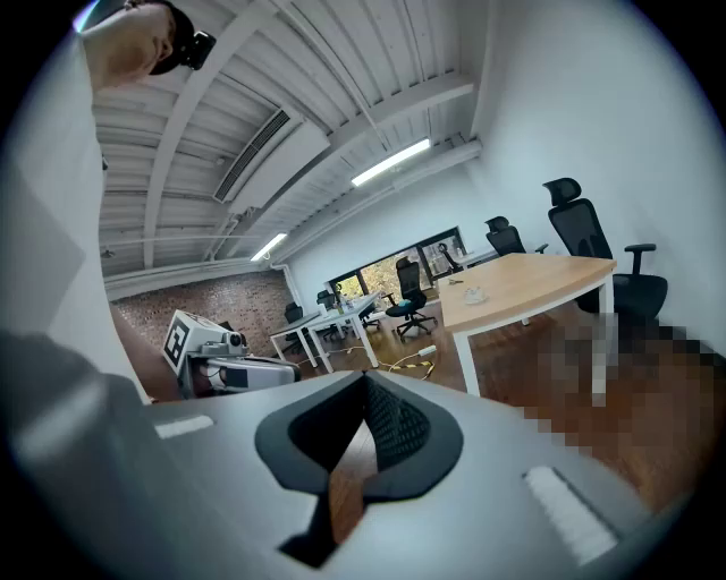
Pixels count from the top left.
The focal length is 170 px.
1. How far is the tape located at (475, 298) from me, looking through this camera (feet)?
Approximately 2.3 ft.
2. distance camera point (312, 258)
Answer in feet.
Somewhere near 14.8 ft.
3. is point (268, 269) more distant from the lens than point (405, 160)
yep
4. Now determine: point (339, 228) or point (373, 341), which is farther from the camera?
It would be point (339, 228).
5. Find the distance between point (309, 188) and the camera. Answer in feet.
9.1 ft, roughly.
